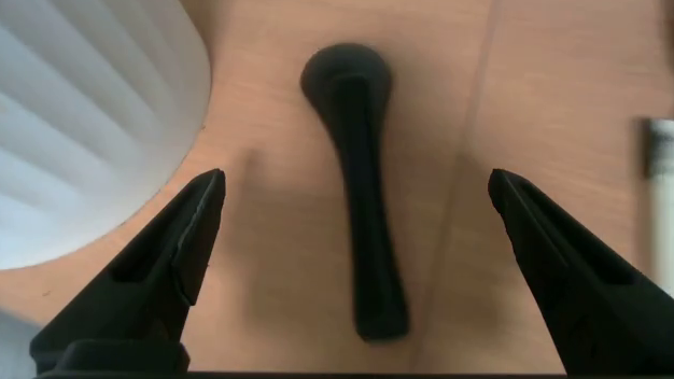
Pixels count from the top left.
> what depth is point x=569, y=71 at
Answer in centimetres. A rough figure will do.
20 centimetres
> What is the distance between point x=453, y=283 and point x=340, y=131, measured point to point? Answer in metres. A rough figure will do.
0.08 metres
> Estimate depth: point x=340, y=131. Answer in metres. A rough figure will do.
0.16 metres
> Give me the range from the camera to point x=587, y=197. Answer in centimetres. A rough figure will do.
16 centimetres
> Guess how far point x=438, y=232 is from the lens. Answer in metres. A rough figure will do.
0.16 metres
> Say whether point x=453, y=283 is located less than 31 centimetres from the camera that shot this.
yes
